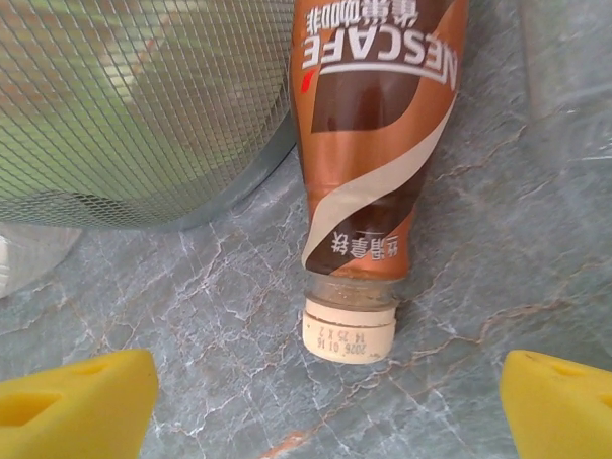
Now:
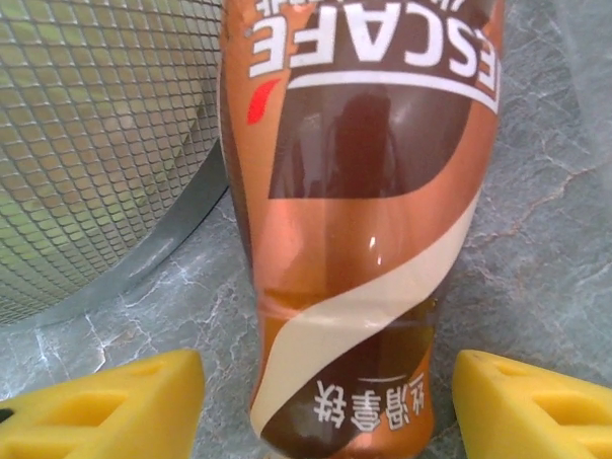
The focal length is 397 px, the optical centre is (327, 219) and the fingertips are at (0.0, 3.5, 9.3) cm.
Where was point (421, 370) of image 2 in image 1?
[396, 233]
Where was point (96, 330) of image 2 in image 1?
[216, 232]
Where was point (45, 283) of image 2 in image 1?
[188, 198]
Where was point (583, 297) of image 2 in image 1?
[522, 206]
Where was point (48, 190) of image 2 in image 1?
[193, 138]
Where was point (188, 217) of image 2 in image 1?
[273, 156]
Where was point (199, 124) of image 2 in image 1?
[280, 95]
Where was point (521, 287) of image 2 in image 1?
[482, 200]
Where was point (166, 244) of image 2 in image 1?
[259, 175]
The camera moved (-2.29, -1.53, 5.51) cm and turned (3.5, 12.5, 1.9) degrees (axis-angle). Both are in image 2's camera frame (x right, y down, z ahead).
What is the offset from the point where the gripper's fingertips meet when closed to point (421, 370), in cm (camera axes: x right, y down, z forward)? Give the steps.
In image 1: (396, 233)
Lens distortion: small
With the camera's turn undone = (396, 233) rotated by (-3.5, -12.5, -1.9) degrees = (310, 256)
Parallax in y = 256 − 370 = -114 px
Pixels from centre = 256 − 219 = 37 px
Depth = (focal length × move down − pixels from centre × move ahead) / parallax = (397 × (-1.53) − 37 × 5.51) / (-114) = (-607.41 − 203.87) / (-114) = -811.28 / (-114) = 7.1 cm
Right of the camera = (x − centre x) × depth / focal length = (421 − 327) × 7.1 / 397 = 1.7 cm
Down from the camera = (y − centre y) × depth / focal length = (370 − 219) × 7.1 / 397 = 2.7 cm
Offset = (right, down, depth) − fingertips = (1.7, 2.7, 7.1) − (0.0, 3.5, 9.3) = (1.7, -0.8, -2.2) cm
Between the fingers? maybe
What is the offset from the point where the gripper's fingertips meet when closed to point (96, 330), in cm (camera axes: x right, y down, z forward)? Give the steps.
In image 1: (216, 232)
Lens distortion: small
With the camera's turn undone = (216, 232) rotated by (-3.5, -12.5, -1.9) degrees = (115, 264)
Parallax in y = 264 − 330 = -66 px
Pixels from centre = 264 − 219 = 45 px
Depth = (focal length × move down − pixels from centre × move ahead) / parallax = (397 × (-1.53) − 45 × 5.51) / (-66) = (-607.41 − 247.95) / (-66) = -855.36 / (-66) = 13.0 cm
Right of the camera = (x − centre x) × depth / focal length = (96 − 327) × 13.0 / 397 = -7.6 cm
Down from the camera = (y − centre y) × depth / focal length = (330 − 219) × 13.0 / 397 = 3.6 cm
Offset = (right, down, depth) − fingertips = (-7.6, 3.6, 13.0) − (0.0, 3.5, 9.3) = (-7.6, 0.1, 3.7) cm
Between the fingers? no
